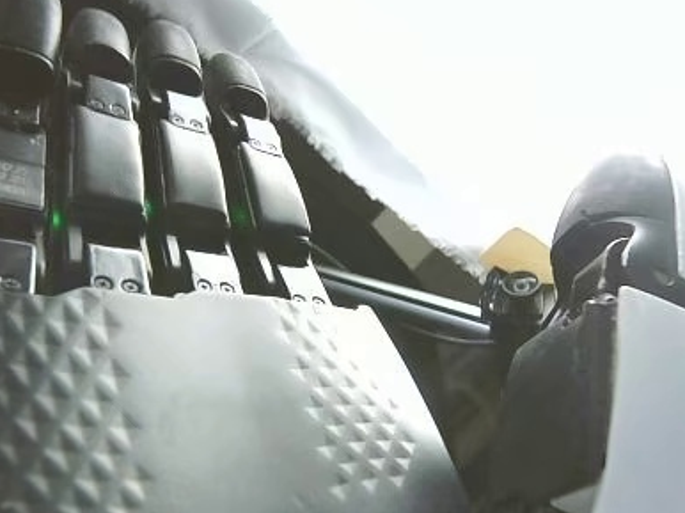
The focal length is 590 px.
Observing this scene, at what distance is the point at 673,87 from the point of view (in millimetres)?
558

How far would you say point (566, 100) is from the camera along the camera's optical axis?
550mm

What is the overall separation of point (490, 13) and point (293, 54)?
167 millimetres

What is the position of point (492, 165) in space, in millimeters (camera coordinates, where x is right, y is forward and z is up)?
(144, 575, 87)

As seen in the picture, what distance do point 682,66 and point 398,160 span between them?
0.273 metres

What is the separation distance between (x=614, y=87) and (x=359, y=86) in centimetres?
23.8

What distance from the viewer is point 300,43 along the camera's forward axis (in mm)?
494

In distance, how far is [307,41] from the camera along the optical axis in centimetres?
49.4

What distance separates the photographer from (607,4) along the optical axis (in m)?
0.507

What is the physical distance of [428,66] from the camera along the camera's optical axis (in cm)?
51.6

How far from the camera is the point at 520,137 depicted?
0.564 m

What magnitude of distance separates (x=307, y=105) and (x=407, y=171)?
0.113m

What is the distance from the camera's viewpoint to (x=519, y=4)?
19.53 inches

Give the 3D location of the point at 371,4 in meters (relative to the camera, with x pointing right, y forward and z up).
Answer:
(0.023, 0.481, 0.203)

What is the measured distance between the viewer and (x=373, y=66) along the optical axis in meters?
0.511

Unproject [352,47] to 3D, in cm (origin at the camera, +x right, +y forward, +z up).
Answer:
(0.8, 50.0, 17.5)
